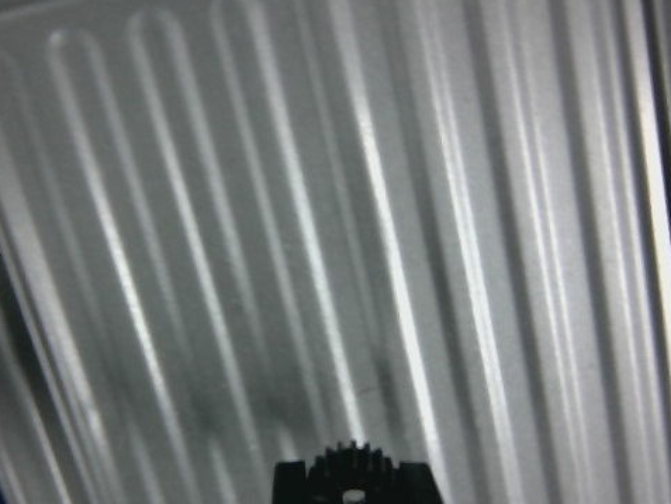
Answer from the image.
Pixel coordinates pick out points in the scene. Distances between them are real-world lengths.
**Please estimate how far point (443, 95) lies from point (232, 303).**
7.5 centimeters

**What's the distance from my viewpoint to point (443, 95)?**
16.2 centimeters

**Find the distance between point (263, 249) and the camera.**
16.8 centimeters

**what depth is point (540, 109) at**
16.4 centimeters

